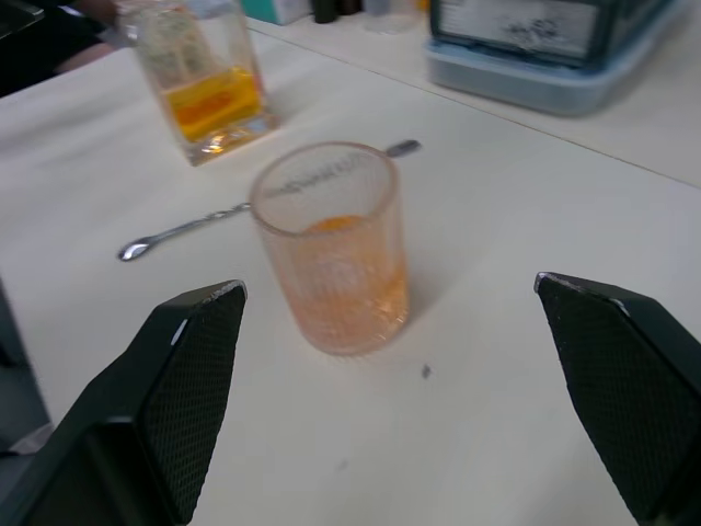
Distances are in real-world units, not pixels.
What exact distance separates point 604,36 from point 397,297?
0.27m

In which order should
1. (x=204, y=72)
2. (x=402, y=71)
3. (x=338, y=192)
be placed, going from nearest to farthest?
(x=338, y=192) < (x=204, y=72) < (x=402, y=71)

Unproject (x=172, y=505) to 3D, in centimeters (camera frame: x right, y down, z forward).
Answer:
(-2.6, 3.7, 6.3)

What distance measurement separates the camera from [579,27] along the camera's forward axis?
1.081ft

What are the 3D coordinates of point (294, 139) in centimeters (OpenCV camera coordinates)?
(-5.2, -10.8, 39.6)

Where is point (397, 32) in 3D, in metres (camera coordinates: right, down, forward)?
(0.056, -0.276, 0.525)

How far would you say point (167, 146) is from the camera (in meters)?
0.42

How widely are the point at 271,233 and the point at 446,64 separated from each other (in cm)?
30.2

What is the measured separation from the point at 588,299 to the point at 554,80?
1.046 ft

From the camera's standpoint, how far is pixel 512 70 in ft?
1.18

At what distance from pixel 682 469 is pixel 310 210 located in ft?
0.62

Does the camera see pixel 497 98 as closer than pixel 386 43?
Yes

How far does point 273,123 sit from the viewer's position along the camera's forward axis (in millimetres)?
407

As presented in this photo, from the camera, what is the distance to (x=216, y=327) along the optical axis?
80 mm

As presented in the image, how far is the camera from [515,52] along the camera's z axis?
37.3 cm

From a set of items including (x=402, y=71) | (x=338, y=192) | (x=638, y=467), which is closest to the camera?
(x=638, y=467)

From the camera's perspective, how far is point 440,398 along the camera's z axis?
0.700 feet

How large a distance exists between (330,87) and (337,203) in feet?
0.90

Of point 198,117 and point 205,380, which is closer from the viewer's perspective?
point 205,380

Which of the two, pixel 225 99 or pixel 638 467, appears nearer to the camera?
pixel 638 467

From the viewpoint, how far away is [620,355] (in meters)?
0.07

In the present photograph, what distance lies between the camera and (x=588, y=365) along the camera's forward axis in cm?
8.3

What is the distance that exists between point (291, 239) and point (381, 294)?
58 mm
